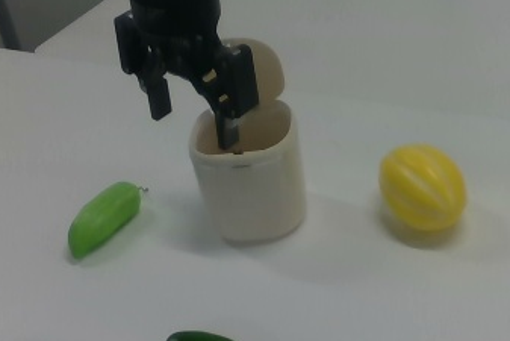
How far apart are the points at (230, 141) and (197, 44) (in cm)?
9.7
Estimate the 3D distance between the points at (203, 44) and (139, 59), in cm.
11.2
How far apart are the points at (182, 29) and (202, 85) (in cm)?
5.6
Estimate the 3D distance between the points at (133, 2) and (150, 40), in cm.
6.0
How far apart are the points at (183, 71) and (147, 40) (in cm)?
5.1
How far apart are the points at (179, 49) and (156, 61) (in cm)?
3.0
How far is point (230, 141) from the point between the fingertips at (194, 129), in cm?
5.4
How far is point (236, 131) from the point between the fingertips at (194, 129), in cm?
5.8
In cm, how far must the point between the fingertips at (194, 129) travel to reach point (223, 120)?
5.8
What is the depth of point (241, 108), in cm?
78.0
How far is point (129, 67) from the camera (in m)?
0.848
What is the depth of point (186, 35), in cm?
75.7
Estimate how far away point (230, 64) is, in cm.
75.5
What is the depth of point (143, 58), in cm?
85.8
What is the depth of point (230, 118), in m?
0.802
